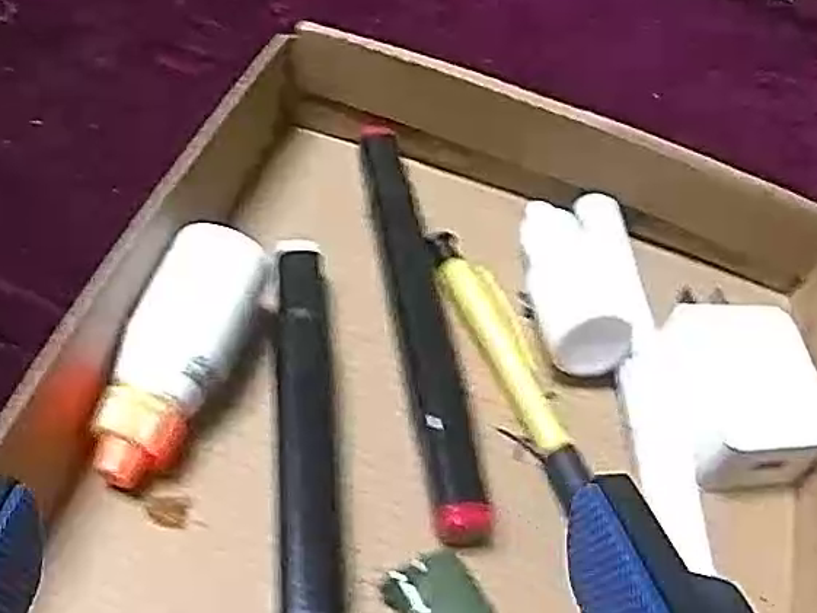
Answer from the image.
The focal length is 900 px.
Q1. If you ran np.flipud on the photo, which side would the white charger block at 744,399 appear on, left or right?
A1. right

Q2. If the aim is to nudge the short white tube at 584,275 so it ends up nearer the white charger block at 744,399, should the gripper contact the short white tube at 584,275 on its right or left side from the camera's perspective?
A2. left

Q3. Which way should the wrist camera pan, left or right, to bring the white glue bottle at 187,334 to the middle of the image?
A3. left

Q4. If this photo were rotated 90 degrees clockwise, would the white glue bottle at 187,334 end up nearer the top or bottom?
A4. top

